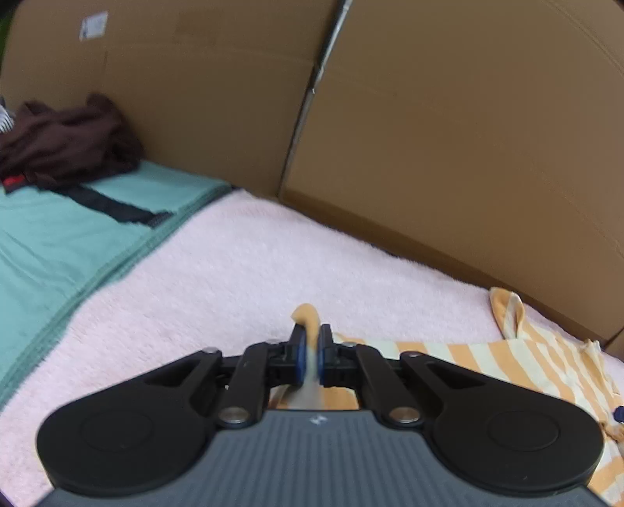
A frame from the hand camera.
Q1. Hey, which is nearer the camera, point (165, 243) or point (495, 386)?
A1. Point (495, 386) is closer.

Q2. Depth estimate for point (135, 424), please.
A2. 1.9 inches, roughly.

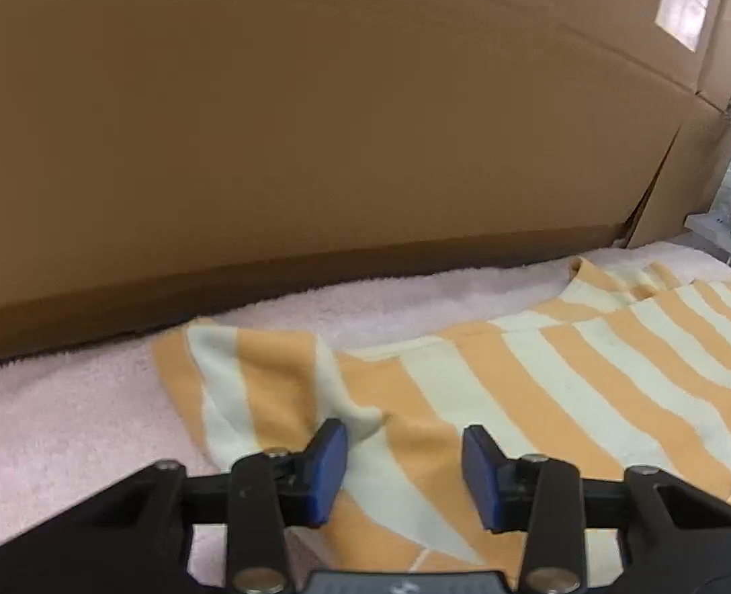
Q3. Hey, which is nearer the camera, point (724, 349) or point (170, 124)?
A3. Point (170, 124) is closer.

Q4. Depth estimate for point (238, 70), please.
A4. 6.6 inches, roughly.

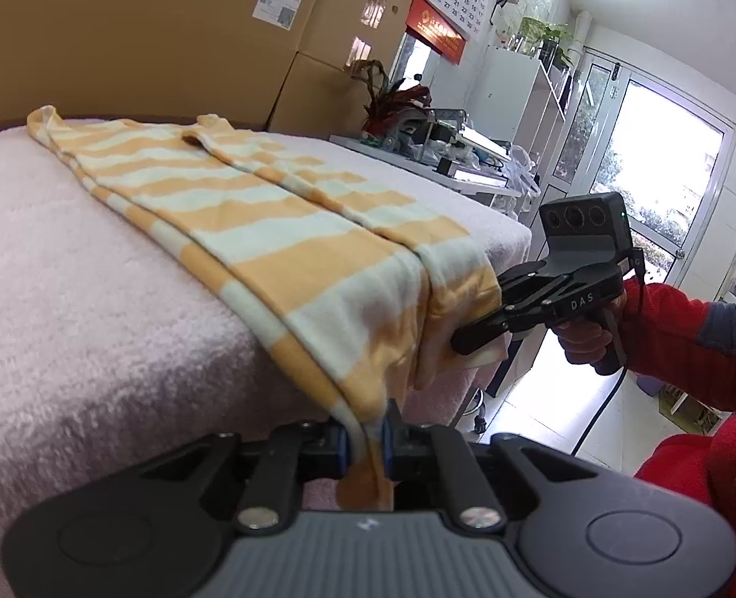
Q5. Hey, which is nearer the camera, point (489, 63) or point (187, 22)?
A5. Point (187, 22) is closer.

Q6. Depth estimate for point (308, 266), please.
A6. 5.6 inches, roughly.

